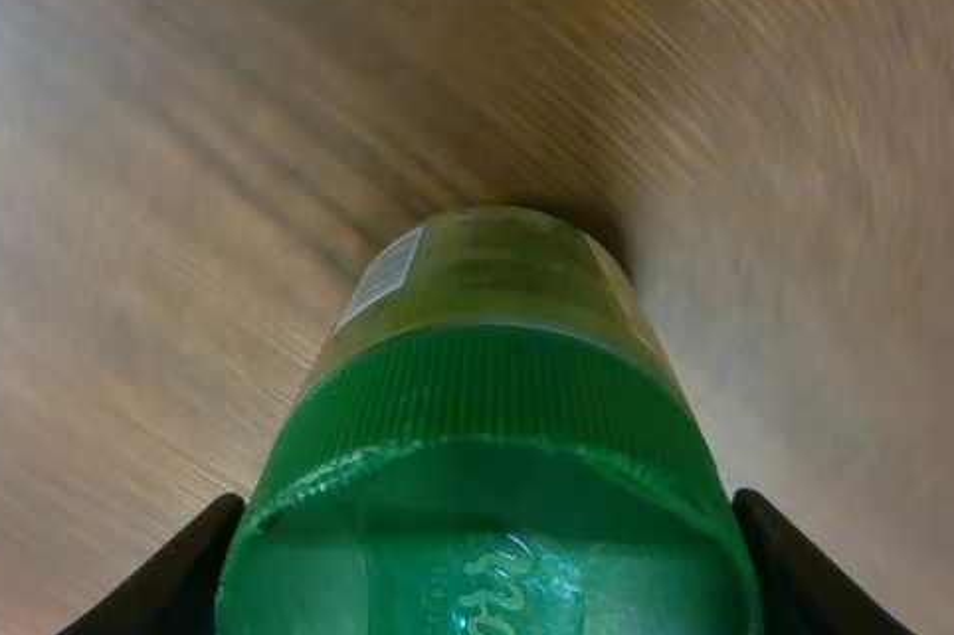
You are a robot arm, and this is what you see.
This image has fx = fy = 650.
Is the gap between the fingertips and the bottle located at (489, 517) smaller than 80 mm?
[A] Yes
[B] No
A
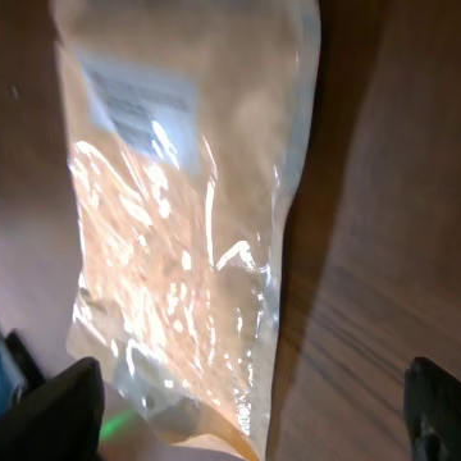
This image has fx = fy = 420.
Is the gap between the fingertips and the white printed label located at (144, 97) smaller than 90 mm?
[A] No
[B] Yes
A
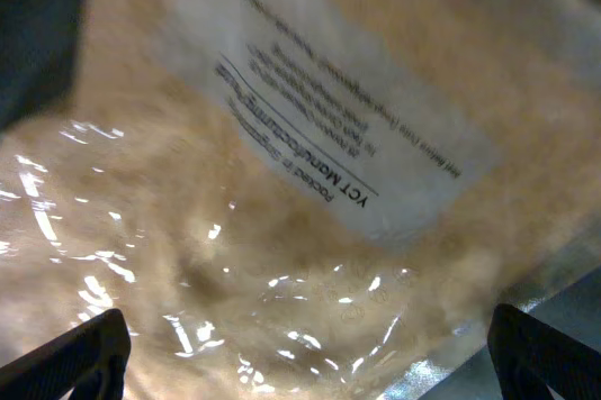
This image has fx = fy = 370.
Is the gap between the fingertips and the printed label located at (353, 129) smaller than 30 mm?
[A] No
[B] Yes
A
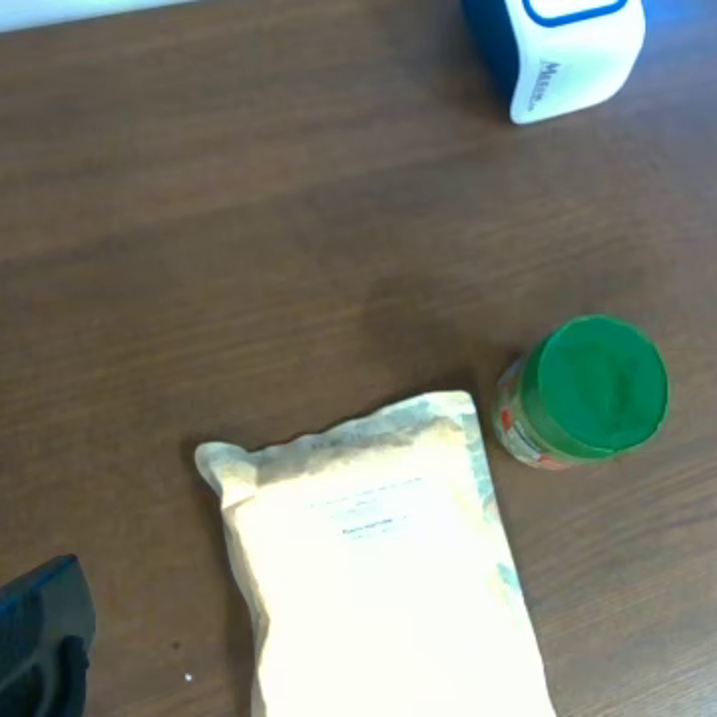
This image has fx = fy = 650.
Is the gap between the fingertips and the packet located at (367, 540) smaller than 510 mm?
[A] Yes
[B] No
A
